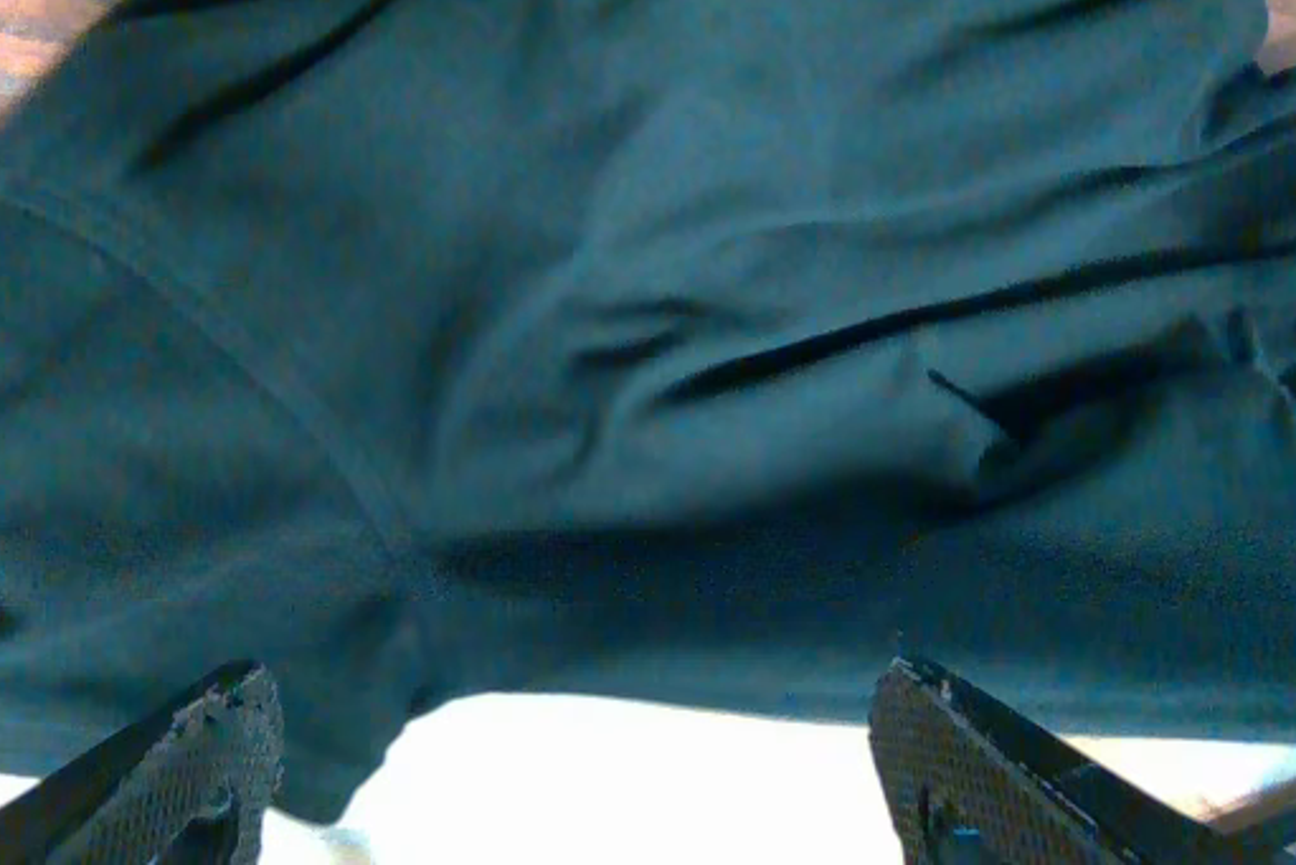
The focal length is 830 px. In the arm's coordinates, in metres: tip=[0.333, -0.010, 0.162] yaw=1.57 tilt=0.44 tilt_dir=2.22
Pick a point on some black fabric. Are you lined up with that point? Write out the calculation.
Black fabric: at (665, 328)
Going straight down, the gripper lands at: (376, 415)
Error right in the image ≈ 0.097 m
Error up in the image ≈ 0.024 m
Image right, in the arm's axes = (cos(yaw), sin(yaw)) = (cos(1.57), sin(1.57)) = (0.001, 1.000)
Image up, in the arm's axes = (-sin(yaw), cos(yaw)) = (-1.000, 0.001)
Move = error right * image right + error up * image up = 0.097 * (0.001, 1.000) + 0.024 * (-1.000, 0.001) = (-0.024, 0.097) m
New position = tip + move = (0.333, -0.010) + (-0.024, 0.097) = (0.309, 0.087) m
Distance to move = sqrt((-0.024)^2 + 0.097^2) = 0.100 m
Lined up (within 0.02 m)? 0.100 >= 0.02, so no
